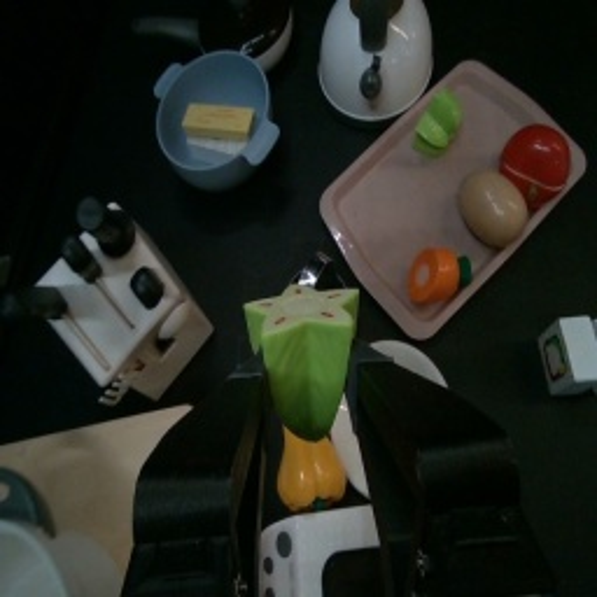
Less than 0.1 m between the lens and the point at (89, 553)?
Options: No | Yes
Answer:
No
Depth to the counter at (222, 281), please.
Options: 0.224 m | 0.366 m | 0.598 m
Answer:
0.366 m
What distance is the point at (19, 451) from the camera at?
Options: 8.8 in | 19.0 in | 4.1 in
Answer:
8.8 in
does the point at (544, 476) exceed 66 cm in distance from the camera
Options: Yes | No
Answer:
No
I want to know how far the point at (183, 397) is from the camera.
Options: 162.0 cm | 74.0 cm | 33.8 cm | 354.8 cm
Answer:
33.8 cm
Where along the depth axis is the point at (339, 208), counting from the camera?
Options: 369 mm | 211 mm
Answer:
369 mm
